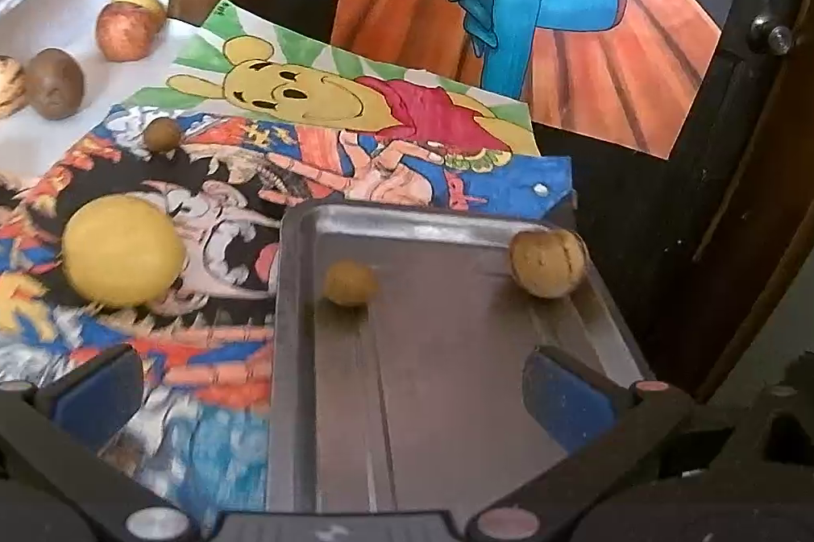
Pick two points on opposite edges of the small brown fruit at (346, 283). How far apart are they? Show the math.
Physical span ≈ 2.8 cm
Endpoints: (324, 276), (374, 293)
Span in pixels = √((374 - 324)² + (293 - 276)²) = 53 px
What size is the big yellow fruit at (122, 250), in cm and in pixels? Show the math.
Physical span ≈ 5.7 cm
Endpoints: (122, 193), (122, 309)
Span in pixels = 309 - 193 = 116 px
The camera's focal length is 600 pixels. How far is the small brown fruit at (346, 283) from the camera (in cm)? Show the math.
Depth = focal length · physical span / span in pixels = 600 · 2.8 / 53 = 31.7 cm
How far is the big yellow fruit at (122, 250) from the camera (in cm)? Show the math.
Depth = focal length · physical span / span in pixels = 600 · 5.7 / 116 = 29.5 cm
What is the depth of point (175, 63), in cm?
58.2
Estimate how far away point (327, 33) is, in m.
0.89
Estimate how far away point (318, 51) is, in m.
0.66
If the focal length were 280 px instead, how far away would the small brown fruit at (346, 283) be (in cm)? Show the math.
Depth = focal length · physical span / span in pixels = 280 · 2.8 / 53 = 14.8 cm
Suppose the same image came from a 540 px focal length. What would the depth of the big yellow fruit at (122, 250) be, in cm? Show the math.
Depth = focal length · physical span / span in pixels = 540 · 5.7 / 116 = 26.5 cm
